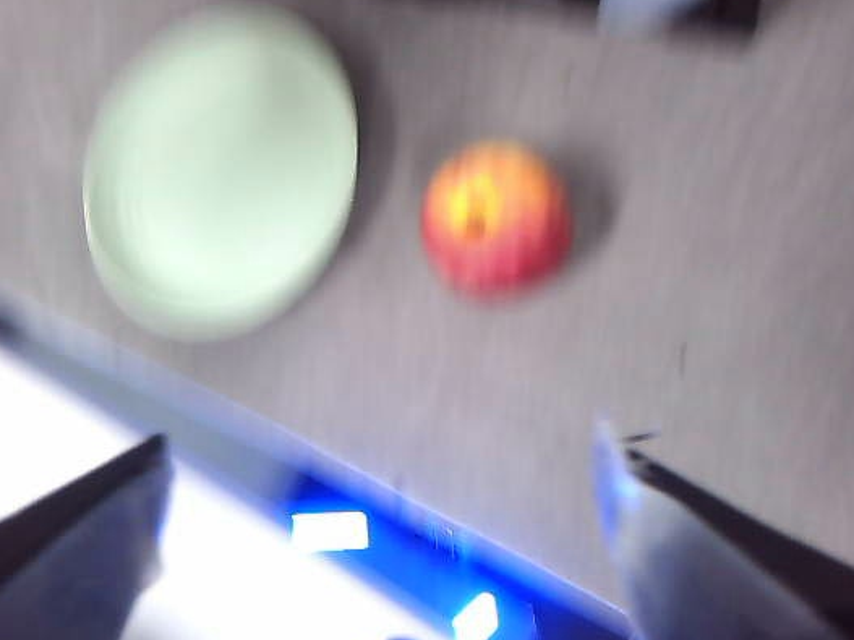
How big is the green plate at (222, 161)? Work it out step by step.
Actual span: about 22.5 cm
Opposite edges: (220, 10), (220, 336)
Apparent span = 336 - 10 = 326 px
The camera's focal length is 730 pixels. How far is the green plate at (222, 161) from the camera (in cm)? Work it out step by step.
Distance = focal length * actual span / apparent span = 730 * 22.5 / 326 = 50.4 cm
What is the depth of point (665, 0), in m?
0.285
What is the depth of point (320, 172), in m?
0.444
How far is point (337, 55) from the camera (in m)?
0.463
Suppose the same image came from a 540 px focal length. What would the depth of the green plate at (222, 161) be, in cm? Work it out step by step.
Distance = focal length * actual span / apparent span = 540 * 22.5 / 326 = 37.3 cm
